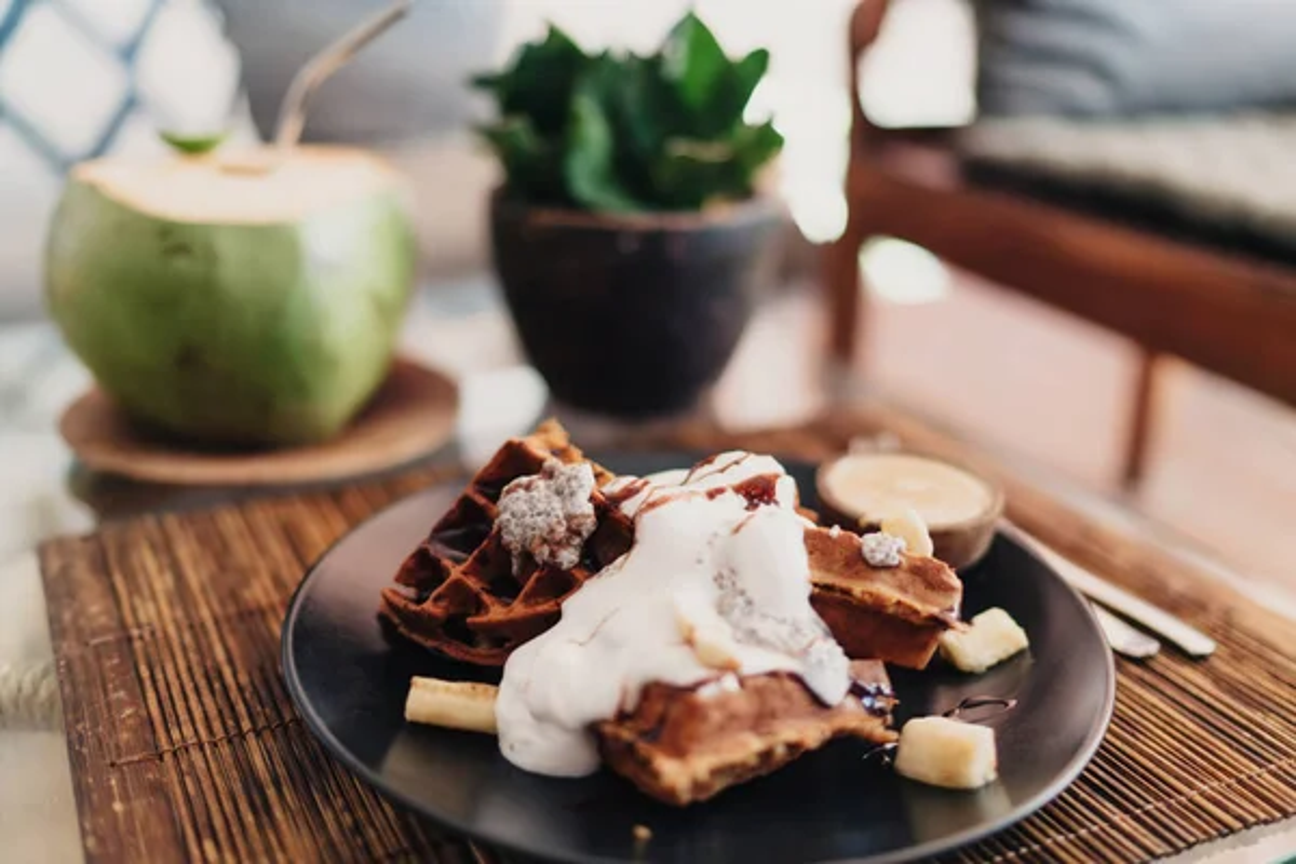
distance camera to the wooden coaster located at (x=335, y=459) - 81.9 cm.
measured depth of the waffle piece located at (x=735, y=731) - 57.2 cm.
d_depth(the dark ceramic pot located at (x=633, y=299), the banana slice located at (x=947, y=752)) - 26.6 cm.
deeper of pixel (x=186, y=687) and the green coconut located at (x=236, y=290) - The green coconut located at (x=236, y=290).
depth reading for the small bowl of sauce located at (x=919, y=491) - 71.8 cm.
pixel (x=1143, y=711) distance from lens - 64.9 cm.
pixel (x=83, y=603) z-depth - 70.4 cm.
